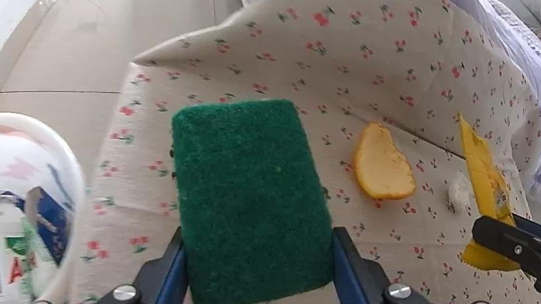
[request] Printed on a clear overhead transparency and flipped over, which side of the wrapper at (481, 175) would the green-topped yellow sponge at (246, 194) show up on, left or right?
a: right
b: left
[reply] a
[request] If a robot cleared objects in order of distance from the camera, farthest first, would the wrapper at (481, 175) be cleared before the green-topped yellow sponge at (246, 194)?
a: yes
b: no
[reply] a
[request] Numbering the items starting from the image's left edge, which gets number 1, the green-topped yellow sponge at (246, 194) or the wrapper at (481, 175)?
a: the green-topped yellow sponge
b: the wrapper
[reply] a
[request] If two balls were rolled at equal speed straight from the camera, one to the green-topped yellow sponge at (246, 194) and one to the orange peel at (383, 170), which object would be hit first, the green-topped yellow sponge at (246, 194) or the orange peel at (383, 170)?
a: the green-topped yellow sponge
b: the orange peel
[reply] a
[request] If a grasp were aimed at the exact centre of this view, on which side of the gripper would the cherry-print cloth at (371, 57) be, right or left?
a: left
b: right
[reply] b
[request] Suppose the cherry-print cloth at (371, 57) gets bumped rightward in the photo. Does that move it toward the centre?
a: yes
b: no
[reply] b
